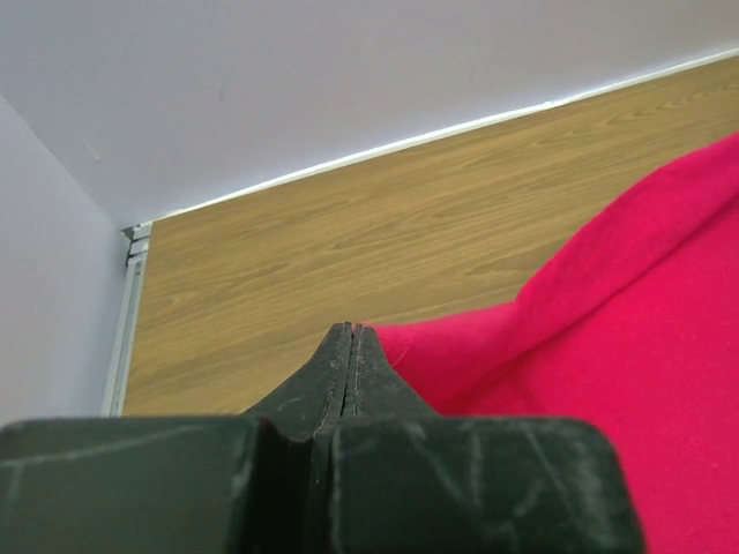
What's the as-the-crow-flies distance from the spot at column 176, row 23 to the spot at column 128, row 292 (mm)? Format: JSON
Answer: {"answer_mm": 307}
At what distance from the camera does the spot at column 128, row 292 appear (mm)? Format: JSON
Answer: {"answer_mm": 547}
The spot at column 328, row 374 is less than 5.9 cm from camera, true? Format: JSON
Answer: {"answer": false}
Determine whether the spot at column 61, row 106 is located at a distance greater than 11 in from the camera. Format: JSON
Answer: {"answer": true}
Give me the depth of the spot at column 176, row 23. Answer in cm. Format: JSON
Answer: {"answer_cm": 46.2}
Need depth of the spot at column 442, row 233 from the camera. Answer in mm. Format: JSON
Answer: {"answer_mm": 494}
